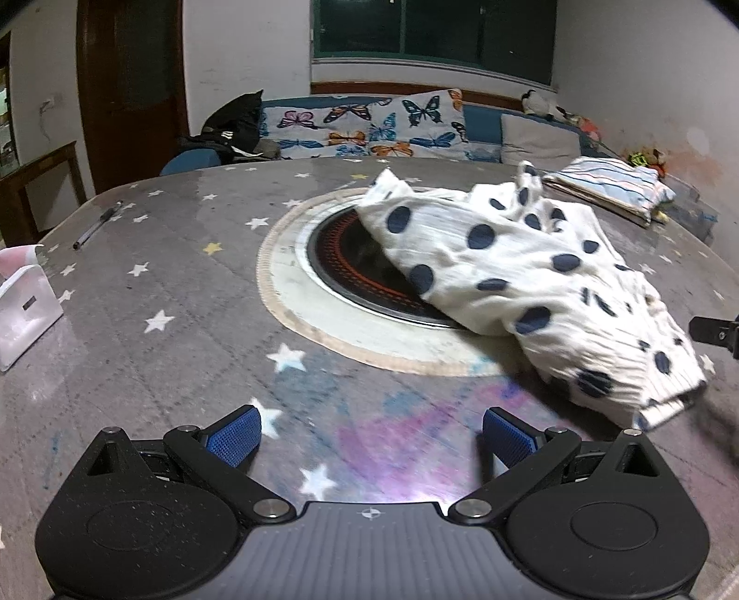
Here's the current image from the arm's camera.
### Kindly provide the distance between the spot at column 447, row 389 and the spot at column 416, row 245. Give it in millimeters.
Just about 107 mm.

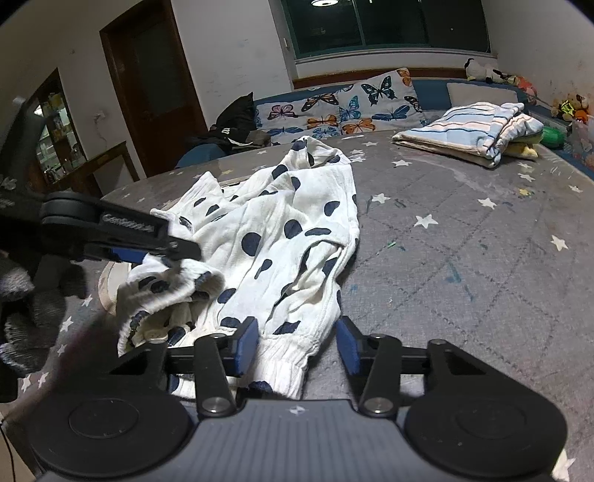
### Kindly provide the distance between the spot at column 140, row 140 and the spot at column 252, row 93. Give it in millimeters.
Just about 1340 mm.

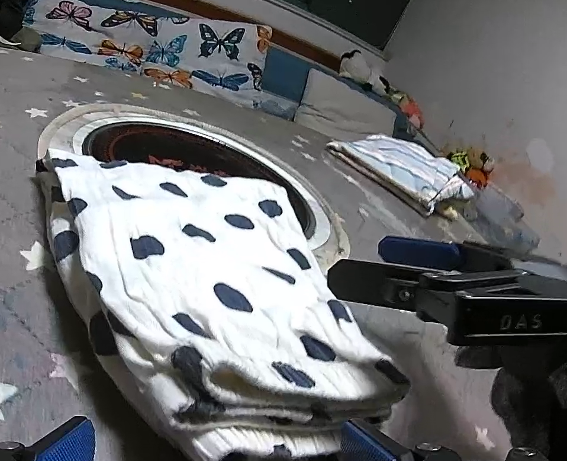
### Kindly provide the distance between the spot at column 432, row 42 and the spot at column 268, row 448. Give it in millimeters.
Just about 3235 mm.

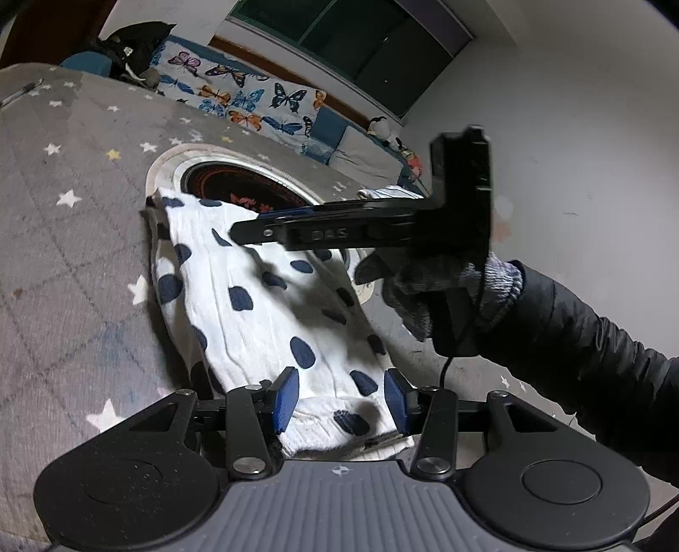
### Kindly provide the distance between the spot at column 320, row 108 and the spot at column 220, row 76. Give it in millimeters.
Just about 771 mm.

